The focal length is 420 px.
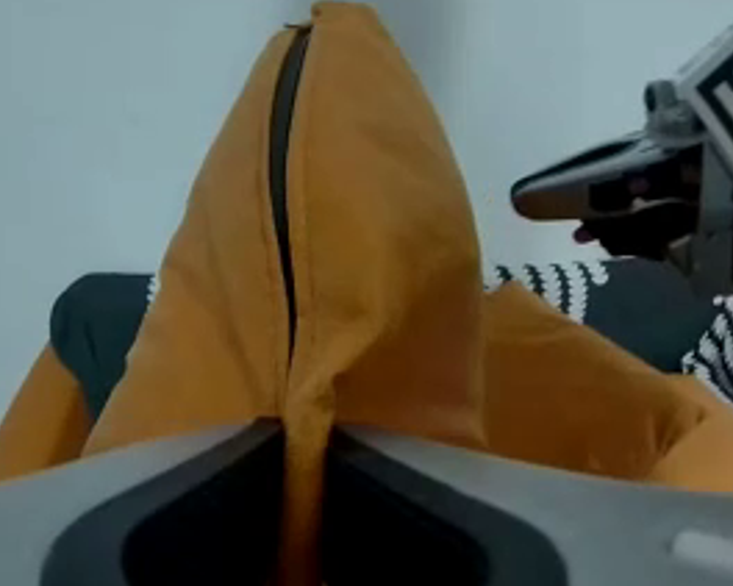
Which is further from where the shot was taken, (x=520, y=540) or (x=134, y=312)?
(x=134, y=312)

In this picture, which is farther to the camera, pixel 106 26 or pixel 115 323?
pixel 115 323

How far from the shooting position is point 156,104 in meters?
0.519

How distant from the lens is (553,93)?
0.660 meters

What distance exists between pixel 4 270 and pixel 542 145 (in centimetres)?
101.3

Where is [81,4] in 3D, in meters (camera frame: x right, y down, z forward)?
(-0.386, -0.393, 0.406)

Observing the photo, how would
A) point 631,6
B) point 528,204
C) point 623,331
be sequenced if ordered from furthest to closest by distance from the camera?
point 623,331 > point 631,6 > point 528,204

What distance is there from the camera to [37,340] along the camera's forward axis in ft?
2.284

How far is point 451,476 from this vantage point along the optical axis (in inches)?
3.38

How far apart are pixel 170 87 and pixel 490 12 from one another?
505 mm

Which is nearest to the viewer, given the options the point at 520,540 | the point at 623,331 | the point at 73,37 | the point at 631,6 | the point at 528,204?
the point at 520,540

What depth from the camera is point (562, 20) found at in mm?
591

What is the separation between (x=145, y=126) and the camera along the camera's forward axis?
0.533m

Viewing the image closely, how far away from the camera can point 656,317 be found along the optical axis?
94.8 centimetres

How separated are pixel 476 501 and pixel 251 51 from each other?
0.606m

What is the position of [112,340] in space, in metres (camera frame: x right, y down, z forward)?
(-0.419, 0.092, 0.628)

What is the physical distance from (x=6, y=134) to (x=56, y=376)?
1.355 ft

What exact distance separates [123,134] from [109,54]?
124mm

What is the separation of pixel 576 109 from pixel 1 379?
130.0cm

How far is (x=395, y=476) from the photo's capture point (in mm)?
87

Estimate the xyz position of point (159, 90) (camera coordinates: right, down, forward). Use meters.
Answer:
(-0.295, -0.290, 0.509)

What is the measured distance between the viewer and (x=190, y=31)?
1.558 feet

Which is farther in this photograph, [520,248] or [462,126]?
[520,248]
